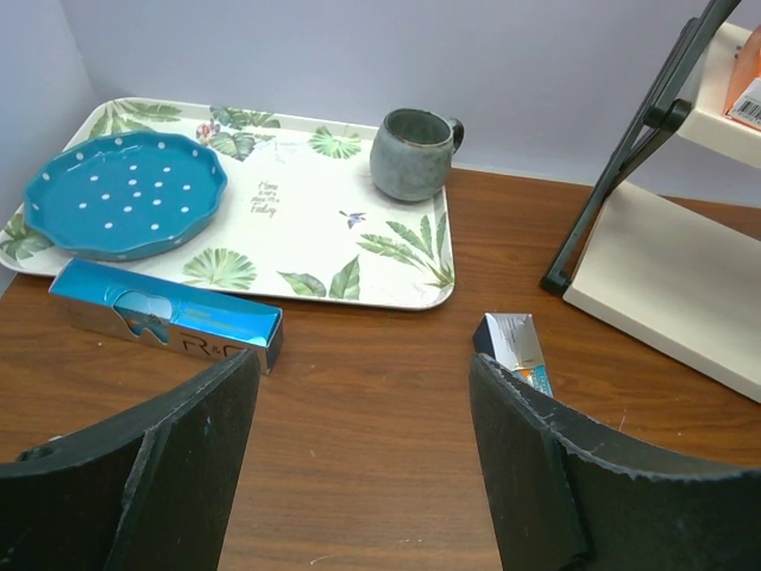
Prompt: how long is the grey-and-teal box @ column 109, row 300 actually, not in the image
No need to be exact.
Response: 19 centimeters

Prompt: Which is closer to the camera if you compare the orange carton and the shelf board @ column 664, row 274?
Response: the orange carton

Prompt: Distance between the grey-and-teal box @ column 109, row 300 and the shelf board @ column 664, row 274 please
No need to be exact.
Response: 56 centimeters

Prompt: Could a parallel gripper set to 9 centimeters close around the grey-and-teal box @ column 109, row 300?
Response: yes

